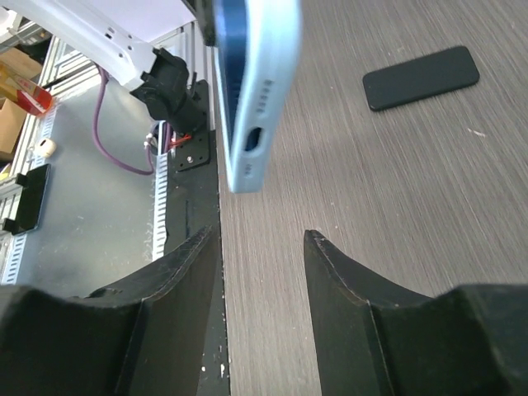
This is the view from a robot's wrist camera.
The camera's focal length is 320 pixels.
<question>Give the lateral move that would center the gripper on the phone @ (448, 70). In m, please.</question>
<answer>Right by 0.258 m</answer>
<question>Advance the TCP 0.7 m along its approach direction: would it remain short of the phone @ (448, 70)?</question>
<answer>No</answer>
